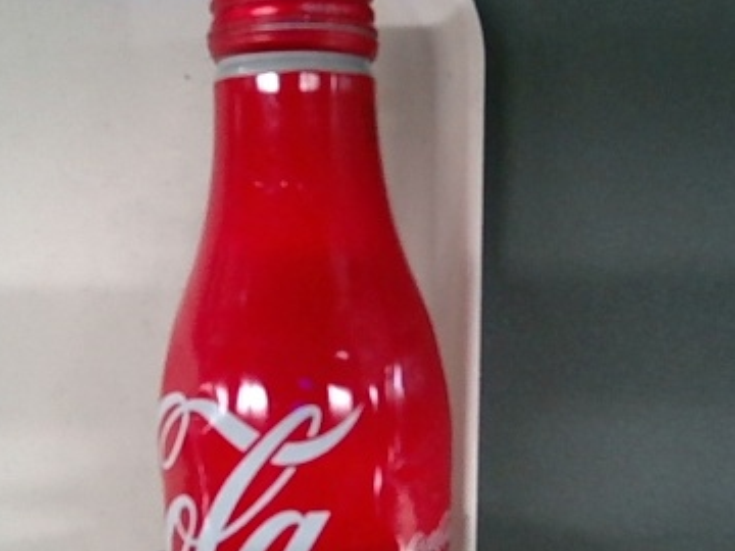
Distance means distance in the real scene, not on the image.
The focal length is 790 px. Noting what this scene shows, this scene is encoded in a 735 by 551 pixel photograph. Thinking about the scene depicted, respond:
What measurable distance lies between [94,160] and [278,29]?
81mm

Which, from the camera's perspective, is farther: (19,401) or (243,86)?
(19,401)

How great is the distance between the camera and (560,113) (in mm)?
184

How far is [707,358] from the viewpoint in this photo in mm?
185

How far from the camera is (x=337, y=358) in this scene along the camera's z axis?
4.51 inches

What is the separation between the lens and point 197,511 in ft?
0.38

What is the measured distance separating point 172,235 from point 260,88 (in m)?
0.07

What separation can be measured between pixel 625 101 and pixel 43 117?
13.4cm

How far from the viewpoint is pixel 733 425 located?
0.609 feet

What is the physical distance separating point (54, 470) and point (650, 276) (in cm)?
14.8

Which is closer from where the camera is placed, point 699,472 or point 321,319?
point 321,319

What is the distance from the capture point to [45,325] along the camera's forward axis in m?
0.18

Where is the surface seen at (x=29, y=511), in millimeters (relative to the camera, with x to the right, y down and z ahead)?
(-81, 57, 184)

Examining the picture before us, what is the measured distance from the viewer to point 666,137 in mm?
184

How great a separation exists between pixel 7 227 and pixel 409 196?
0.309 ft

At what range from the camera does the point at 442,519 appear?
0.13m

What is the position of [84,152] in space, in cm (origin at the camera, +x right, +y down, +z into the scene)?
(-6.5, -2.8, 18.3)

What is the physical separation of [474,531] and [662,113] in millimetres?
107

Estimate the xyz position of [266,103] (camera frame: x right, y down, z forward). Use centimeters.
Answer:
(-1.5, -2.6, 12.0)

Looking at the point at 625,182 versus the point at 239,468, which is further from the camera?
the point at 625,182

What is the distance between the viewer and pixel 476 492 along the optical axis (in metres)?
0.18
